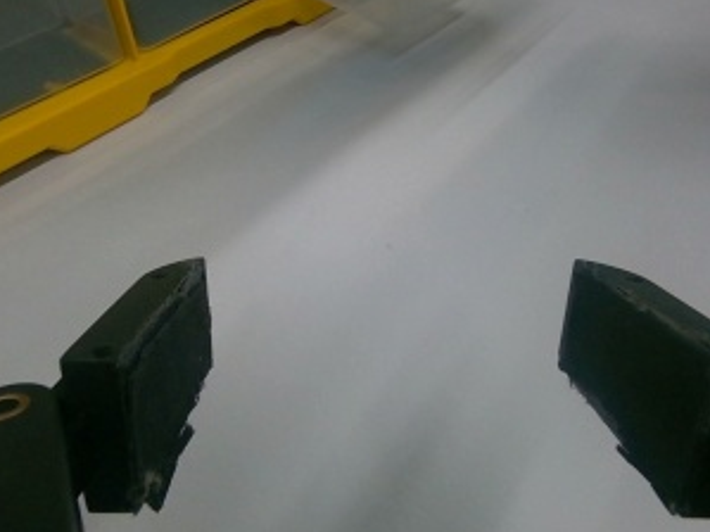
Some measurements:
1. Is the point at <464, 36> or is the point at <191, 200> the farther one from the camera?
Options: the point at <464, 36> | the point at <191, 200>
the point at <464, 36>
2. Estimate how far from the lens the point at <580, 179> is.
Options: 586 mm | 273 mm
273 mm
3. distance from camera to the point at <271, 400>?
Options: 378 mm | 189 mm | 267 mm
189 mm
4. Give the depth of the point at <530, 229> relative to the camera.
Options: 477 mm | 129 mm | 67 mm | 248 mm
248 mm
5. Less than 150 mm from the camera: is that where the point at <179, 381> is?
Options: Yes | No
Yes
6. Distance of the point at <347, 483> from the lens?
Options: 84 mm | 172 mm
172 mm
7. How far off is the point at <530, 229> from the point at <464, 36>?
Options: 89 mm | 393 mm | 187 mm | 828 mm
187 mm
